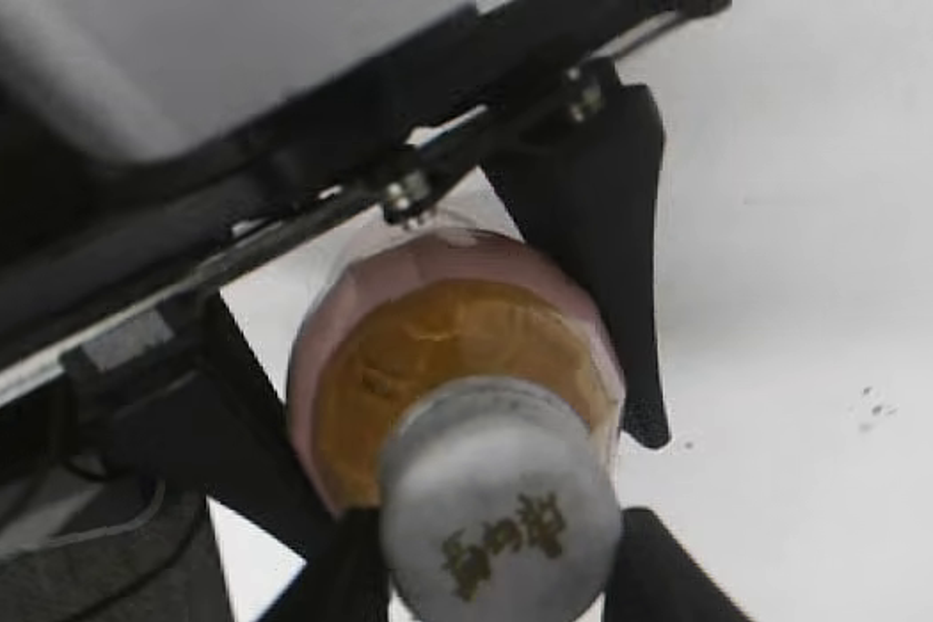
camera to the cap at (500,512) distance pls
around 0.097 meters

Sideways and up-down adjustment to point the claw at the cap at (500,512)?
left by 0.000 meters, then up by 0.021 meters

